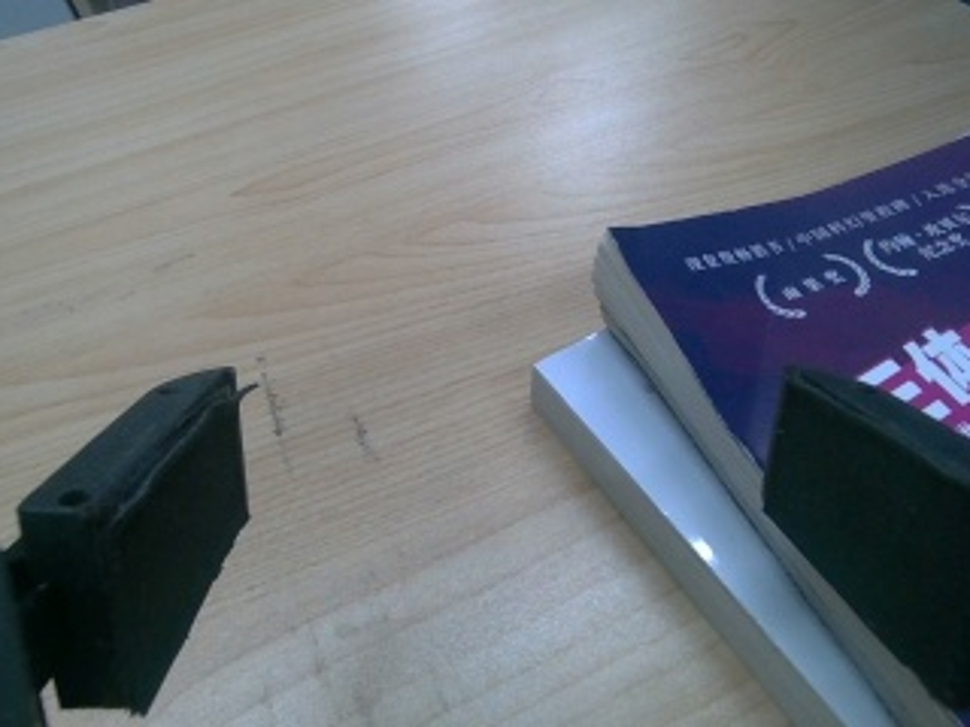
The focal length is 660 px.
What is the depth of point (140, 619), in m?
0.070
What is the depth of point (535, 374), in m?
0.170
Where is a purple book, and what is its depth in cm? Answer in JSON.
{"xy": [883, 286], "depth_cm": 16.2}
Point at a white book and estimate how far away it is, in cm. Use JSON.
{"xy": [656, 471], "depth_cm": 14.7}
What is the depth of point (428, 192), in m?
0.236
